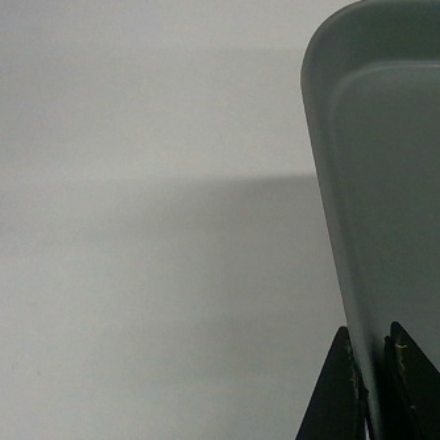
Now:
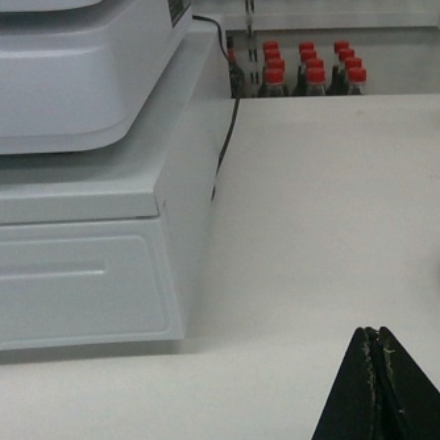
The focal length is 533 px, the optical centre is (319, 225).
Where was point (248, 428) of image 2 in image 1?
out of view
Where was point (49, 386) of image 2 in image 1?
out of view
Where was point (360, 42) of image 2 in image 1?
out of view
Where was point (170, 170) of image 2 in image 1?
out of view
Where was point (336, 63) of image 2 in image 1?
out of view
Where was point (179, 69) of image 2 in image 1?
out of view
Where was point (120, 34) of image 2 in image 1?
out of view
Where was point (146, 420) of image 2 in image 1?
out of view
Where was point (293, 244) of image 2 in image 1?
[38, 70]
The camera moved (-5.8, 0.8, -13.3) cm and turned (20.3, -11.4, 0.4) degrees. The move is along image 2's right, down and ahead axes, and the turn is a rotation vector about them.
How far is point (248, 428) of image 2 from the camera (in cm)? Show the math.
Same point in image 1: out of view, so can't triangulate
Depth by eye ~ 26.7 cm
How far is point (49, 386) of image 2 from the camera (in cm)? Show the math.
Same point in image 1: out of view, so can't triangulate
Depth by eye ~ 29.0 cm
